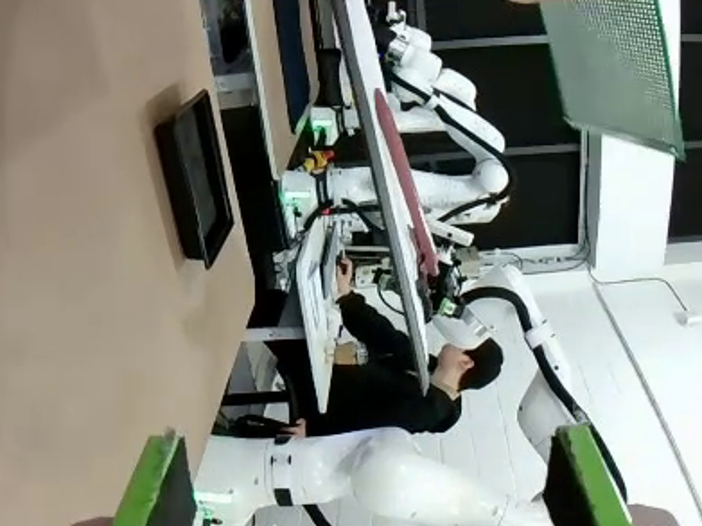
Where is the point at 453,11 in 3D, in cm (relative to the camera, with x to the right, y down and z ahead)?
(74.5, -185.7, 452.6)

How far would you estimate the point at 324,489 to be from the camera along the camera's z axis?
3.243 ft

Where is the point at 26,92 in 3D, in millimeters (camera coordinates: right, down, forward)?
(-238, -124, 425)

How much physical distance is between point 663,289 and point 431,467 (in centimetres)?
455.9

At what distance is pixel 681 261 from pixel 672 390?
1.710m

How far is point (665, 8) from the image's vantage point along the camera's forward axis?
4.083 m

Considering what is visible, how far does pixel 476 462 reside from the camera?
12.574 ft

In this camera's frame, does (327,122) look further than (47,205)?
Yes

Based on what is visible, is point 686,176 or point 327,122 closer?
point 327,122

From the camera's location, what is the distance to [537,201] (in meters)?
5.229

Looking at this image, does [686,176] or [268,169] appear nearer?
[268,169]

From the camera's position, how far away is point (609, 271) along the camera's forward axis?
5061mm

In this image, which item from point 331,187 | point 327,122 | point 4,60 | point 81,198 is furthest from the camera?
point 327,122

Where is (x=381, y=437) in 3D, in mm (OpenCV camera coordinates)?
(47, 275, 1004)

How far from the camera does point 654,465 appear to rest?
10.996ft

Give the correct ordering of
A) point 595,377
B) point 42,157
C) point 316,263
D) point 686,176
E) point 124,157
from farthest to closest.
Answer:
point 686,176 > point 595,377 > point 316,263 > point 124,157 > point 42,157

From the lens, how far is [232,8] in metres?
2.125

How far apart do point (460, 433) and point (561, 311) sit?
1434 mm

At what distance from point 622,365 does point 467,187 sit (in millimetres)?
2781

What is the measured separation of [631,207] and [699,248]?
3.122ft

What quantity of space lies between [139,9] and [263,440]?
692 millimetres

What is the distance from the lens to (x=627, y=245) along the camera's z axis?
4.935 metres

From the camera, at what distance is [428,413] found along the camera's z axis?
2.627 m
